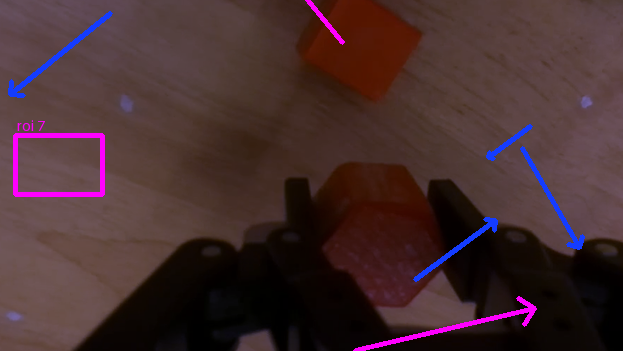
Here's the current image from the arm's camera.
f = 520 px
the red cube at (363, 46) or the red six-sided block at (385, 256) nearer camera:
The red six-sided block
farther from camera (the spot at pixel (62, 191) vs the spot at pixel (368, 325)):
The spot at pixel (62, 191)
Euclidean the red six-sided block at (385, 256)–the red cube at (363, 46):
2.8 inches
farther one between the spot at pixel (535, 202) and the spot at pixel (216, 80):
The spot at pixel (535, 202)
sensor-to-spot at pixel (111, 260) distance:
8.2 inches
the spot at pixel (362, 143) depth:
8.1 inches
